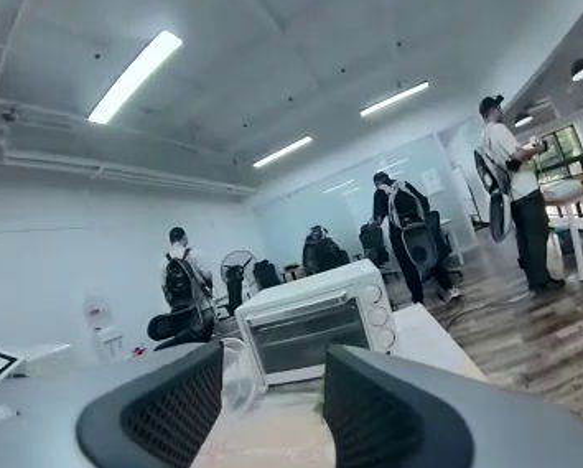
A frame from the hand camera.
### From where this photo was taken, how far away is the white toaster oven at x=313, y=315? Reply in plain English.
Around 2.1 feet.

### Say the depth of the point at x=376, y=155. Reply in plain English.
Estimated at 15.7 feet.

### Depth-wise, the point at x=348, y=228 or the point at x=69, y=116: which comes first? Reply in plain English.
The point at x=69, y=116, it seems.

